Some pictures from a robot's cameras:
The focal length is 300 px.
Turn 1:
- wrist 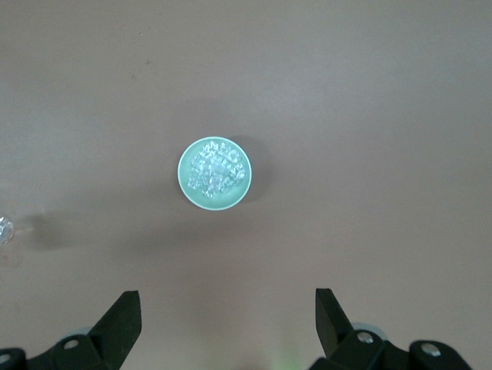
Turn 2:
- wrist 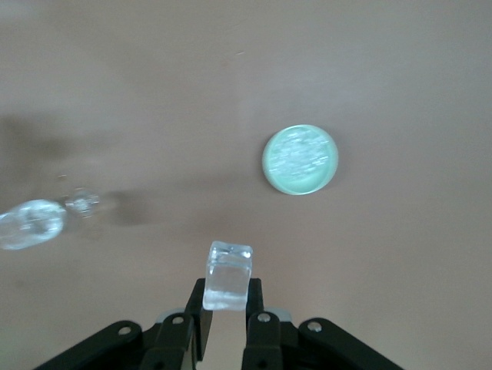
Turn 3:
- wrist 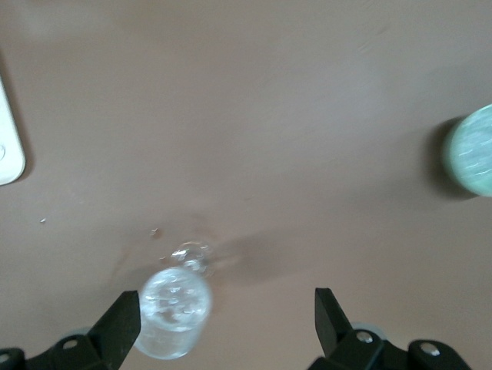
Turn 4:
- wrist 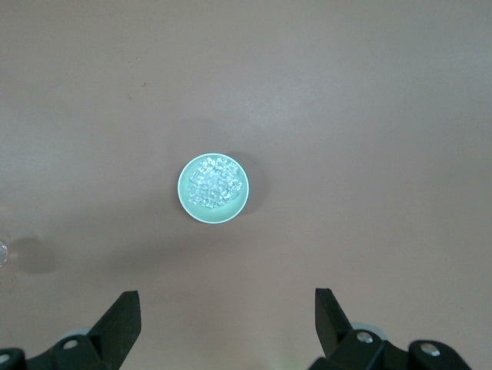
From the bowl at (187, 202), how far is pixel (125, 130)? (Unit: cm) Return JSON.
{"estimate_cm": 19.1}
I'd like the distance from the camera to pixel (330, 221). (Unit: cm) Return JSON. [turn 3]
{"estimate_cm": 48.7}
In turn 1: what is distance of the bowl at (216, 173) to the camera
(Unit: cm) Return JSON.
{"estimate_cm": 56.0}
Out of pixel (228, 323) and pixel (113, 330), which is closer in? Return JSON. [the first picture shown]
{"estimate": "pixel (113, 330)"}
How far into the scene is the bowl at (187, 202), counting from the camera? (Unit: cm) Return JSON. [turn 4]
{"estimate_cm": 57.3}
